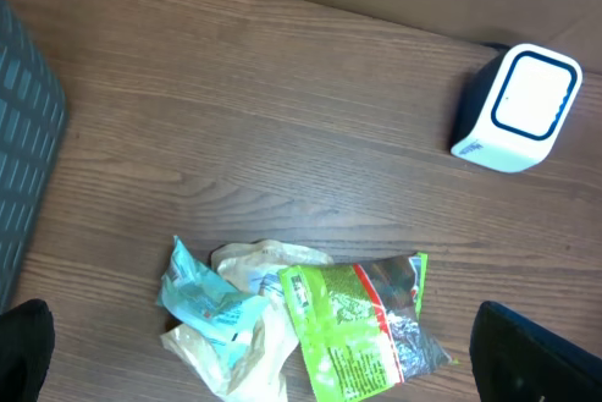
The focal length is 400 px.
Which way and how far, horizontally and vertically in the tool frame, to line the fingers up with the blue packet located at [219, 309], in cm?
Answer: left: 3.5, down: 19.7
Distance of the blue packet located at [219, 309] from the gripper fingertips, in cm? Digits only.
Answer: 29.0
